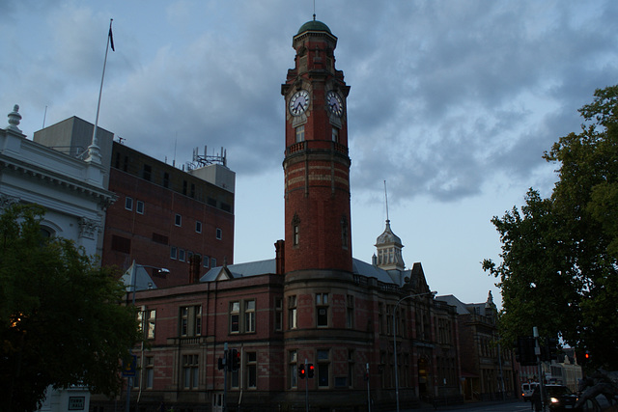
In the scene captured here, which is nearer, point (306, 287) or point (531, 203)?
point (531, 203)

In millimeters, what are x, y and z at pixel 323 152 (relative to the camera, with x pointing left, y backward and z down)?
(-1166, -46406, -4423)

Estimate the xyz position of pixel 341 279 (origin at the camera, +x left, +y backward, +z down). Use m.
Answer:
(-2.55, -44.00, 5.79)

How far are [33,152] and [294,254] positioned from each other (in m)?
20.8

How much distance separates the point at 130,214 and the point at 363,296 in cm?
3466

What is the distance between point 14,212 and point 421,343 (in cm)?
4370

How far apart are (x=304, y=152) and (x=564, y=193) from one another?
833 inches

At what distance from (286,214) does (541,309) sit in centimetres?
2145

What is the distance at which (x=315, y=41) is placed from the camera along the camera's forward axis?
5003 cm

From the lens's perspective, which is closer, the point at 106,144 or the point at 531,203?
the point at 531,203

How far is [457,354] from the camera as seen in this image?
216 ft

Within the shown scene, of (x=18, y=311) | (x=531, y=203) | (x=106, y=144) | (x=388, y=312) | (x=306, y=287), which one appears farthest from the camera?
(x=106, y=144)

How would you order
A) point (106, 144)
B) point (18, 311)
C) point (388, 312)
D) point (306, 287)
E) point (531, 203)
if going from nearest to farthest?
1. point (18, 311)
2. point (531, 203)
3. point (306, 287)
4. point (388, 312)
5. point (106, 144)

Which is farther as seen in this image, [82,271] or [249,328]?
[249,328]

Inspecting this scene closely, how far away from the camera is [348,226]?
152 feet

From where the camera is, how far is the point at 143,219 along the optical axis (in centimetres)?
7050

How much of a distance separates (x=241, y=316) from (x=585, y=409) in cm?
2655

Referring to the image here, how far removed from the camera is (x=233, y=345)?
4591 centimetres

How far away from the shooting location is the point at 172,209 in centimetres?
7556

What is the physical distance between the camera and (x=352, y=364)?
144 feet

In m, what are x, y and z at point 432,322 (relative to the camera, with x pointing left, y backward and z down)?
(-13.47, -60.97, 12.78)

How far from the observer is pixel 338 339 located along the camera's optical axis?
42.9m

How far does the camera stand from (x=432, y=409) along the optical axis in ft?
165
